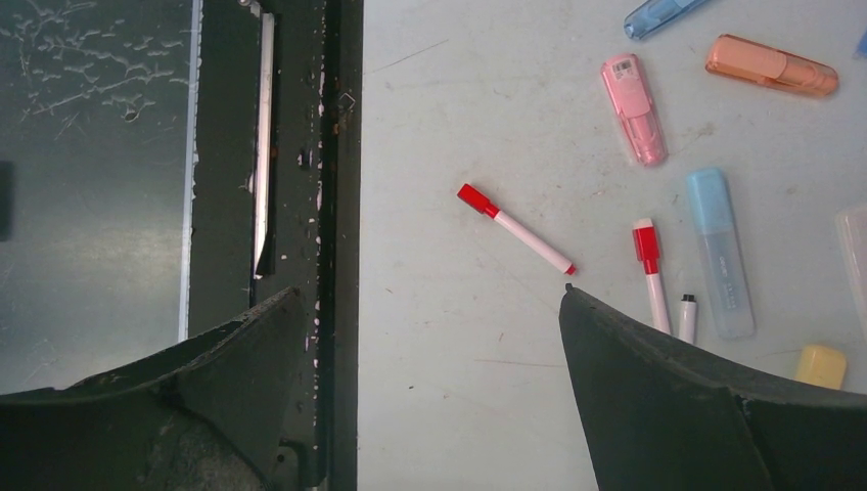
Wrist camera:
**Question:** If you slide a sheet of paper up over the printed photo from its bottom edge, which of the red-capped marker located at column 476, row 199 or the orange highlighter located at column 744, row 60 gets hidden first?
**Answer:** the red-capped marker

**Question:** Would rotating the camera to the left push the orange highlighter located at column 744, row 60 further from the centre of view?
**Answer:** yes

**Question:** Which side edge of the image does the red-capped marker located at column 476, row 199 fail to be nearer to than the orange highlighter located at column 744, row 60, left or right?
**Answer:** right

